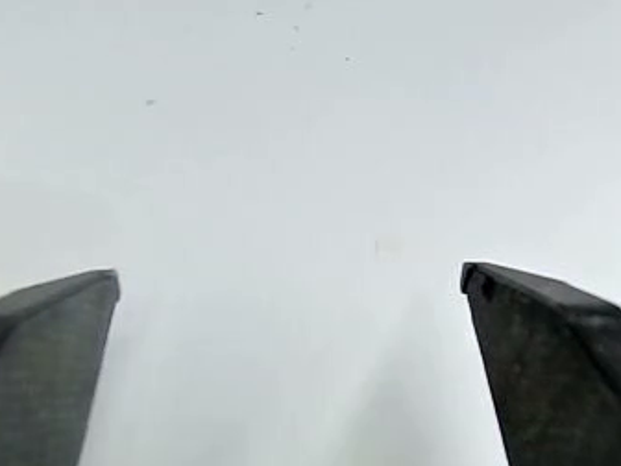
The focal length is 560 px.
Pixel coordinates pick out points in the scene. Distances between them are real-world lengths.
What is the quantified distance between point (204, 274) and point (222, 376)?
0.026 meters

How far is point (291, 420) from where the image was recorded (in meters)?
0.110

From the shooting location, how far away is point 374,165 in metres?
0.145

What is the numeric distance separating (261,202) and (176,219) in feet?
0.072

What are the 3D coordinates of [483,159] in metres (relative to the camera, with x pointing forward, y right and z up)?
(0.142, 0.044, 0.019)

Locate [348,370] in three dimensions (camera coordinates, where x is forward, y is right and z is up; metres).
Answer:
(0.114, 0.008, -0.028)

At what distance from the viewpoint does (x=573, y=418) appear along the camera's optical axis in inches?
2.64

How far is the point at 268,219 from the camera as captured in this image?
139 millimetres

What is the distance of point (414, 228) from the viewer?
133mm

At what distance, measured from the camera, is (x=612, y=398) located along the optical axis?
60mm

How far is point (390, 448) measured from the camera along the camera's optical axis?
104 millimetres

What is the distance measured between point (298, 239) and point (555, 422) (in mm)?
75

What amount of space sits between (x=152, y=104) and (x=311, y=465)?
11.1 centimetres

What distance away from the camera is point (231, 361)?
0.118m

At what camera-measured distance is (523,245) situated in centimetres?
12.8

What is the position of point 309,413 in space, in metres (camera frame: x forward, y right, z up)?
(0.110, 0.000, -0.035)
